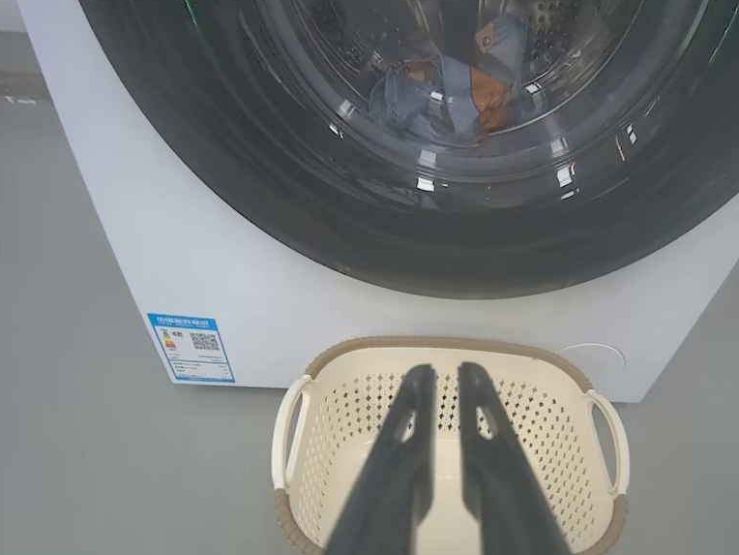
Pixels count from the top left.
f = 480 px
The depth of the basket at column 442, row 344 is 19.2 inches.
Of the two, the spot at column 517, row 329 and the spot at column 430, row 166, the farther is the spot at column 517, row 329.
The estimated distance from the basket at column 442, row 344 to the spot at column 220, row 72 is 12.0 inches.
